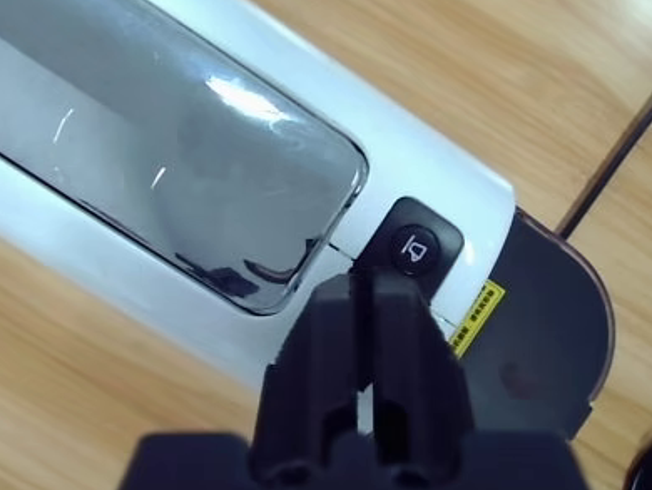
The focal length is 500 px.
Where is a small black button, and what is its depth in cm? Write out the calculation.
Position in the image: (413, 243)
Edges: (390, 250), (438, 250)
Size in pixels = 438 − 390 = 48 px
Physical size ≈ 1.2 cm
Depth = focal length × physical size ÷ size in pixels = 500 × 1.2 ÷ 48 = 12.5 cm
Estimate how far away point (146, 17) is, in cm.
11.7
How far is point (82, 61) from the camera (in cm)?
11.4
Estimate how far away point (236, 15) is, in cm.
12.7
